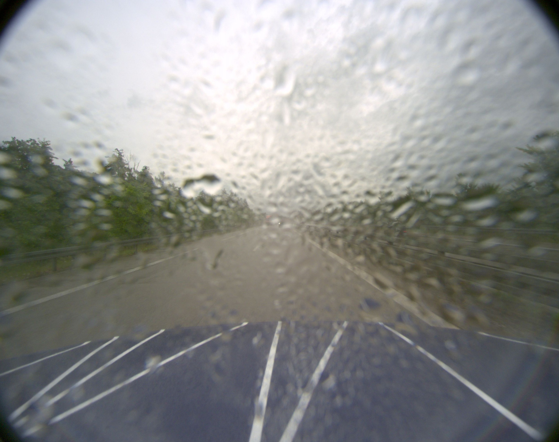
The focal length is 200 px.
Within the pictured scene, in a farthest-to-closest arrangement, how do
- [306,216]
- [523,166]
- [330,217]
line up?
[330,217], [523,166], [306,216]

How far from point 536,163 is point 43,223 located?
3072 centimetres

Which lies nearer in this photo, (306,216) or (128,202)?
(306,216)

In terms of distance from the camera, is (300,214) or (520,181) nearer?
(300,214)

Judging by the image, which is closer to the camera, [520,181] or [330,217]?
[520,181]

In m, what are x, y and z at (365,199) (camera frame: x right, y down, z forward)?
(18.46, -5.22, 42.66)

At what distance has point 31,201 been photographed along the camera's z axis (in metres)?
8.85

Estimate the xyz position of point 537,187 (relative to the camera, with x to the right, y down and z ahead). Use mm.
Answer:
(19045, -2632, 14574)

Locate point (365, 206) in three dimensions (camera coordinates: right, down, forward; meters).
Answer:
(18.65, -3.76, 43.02)

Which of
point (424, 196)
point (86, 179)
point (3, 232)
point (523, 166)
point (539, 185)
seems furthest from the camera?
point (86, 179)

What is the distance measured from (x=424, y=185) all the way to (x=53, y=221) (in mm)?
36232

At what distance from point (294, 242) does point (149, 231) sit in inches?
516

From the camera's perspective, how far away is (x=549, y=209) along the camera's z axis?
45.6ft

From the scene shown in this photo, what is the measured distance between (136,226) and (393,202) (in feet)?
126

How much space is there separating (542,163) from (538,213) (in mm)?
4263

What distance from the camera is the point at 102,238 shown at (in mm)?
12529

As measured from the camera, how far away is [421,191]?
1072 inches

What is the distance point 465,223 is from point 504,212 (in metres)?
3.29

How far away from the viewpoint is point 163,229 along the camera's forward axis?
19680mm

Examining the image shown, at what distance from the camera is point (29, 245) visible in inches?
329

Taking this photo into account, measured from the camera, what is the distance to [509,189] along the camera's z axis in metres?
16.4

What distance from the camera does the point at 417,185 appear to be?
27353 mm

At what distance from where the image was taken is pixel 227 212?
4361 centimetres
